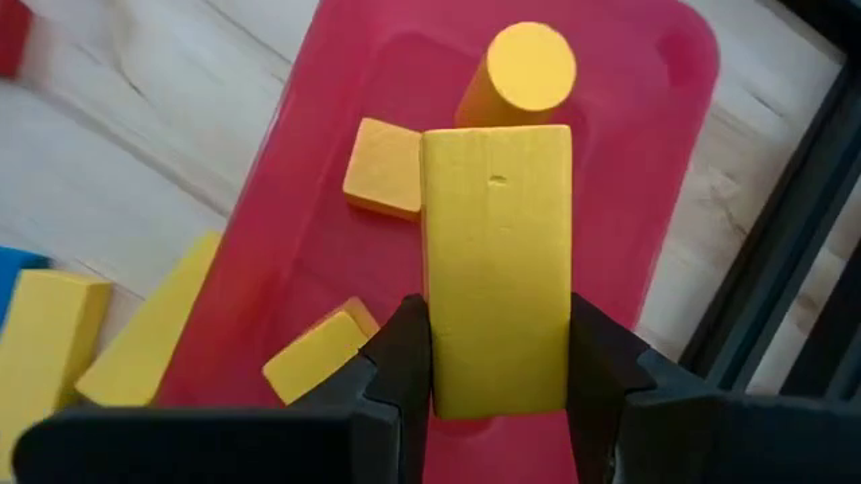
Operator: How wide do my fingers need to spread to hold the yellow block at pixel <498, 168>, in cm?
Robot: It measures about 2.8 cm.
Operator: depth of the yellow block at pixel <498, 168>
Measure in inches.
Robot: The camera is 3.4 in from the yellow block at pixel <498, 168>.
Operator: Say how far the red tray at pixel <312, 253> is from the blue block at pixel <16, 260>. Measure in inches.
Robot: About 4.2 in, straight-line.
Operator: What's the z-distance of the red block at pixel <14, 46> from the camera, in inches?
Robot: The red block at pixel <14, 46> sits about 6.8 in away.
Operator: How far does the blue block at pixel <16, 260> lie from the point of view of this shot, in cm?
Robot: I'd estimate 16.2 cm.
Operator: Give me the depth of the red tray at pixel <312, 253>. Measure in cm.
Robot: The depth is 18.8 cm.
